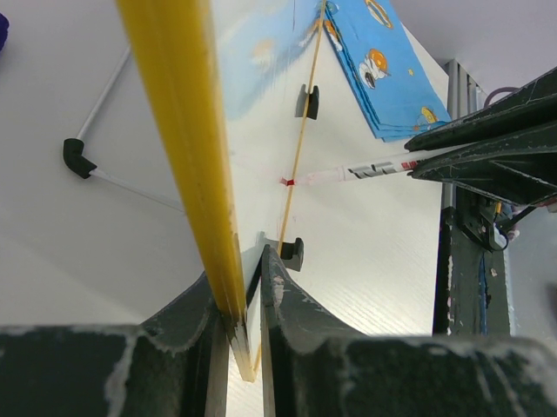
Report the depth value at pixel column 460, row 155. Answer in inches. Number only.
8.1
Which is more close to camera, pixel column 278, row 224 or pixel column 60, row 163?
pixel column 60, row 163
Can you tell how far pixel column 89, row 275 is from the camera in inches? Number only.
7.9
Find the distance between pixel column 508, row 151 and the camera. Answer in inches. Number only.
7.8
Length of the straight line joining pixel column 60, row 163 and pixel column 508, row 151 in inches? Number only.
9.7
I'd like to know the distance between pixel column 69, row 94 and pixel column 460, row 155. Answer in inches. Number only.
9.3
